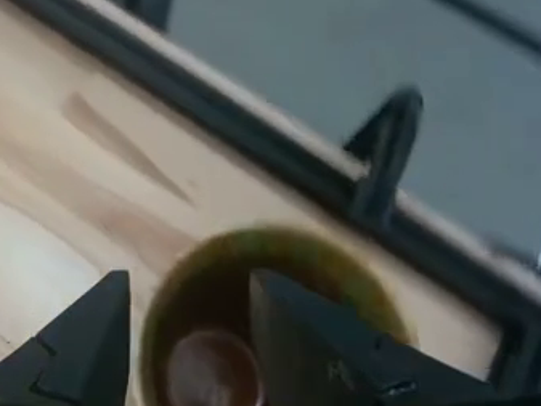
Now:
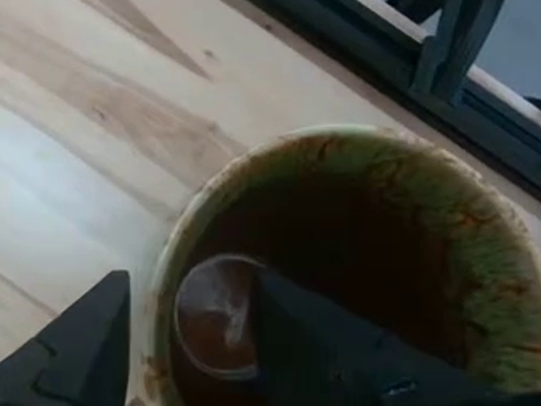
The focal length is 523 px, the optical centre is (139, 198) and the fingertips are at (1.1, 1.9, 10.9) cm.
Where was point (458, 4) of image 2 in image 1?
[382, 154]
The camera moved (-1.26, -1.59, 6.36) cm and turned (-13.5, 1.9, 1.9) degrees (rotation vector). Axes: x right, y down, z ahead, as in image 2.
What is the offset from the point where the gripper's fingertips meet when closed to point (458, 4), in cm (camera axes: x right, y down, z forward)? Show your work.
Match in image 1: (382, 154)
Lens distortion: small
Corrected for the turn = (382, 154) rotated by (13.5, -1.9, -1.9) degrees = (369, 18)
Parallax in x = 369 − 458 = -89 px
Pixels from centre = 369 − 139 = 230 px
Depth = (focal length × move right − pixels from centre × move ahead) ÷ parallax = (523 × (-1.26) − 230 × 6.36) ÷ (-89) = (-658.98 − 1462.8) ÷ (-89) = -2121.78 ÷ (-89) = 23.8 cm
Right of the camera ≈ 14.7 cm
Down from the camera ≈ -9.0 cm
Offset = (right, down, depth) − fingertips = (14.7, -9.0, 23.8) − (1.1, 1.9, 10.9) = (13.6, -10.9, 12.9) cm
If I closed now, would that point be between the fingertips? no
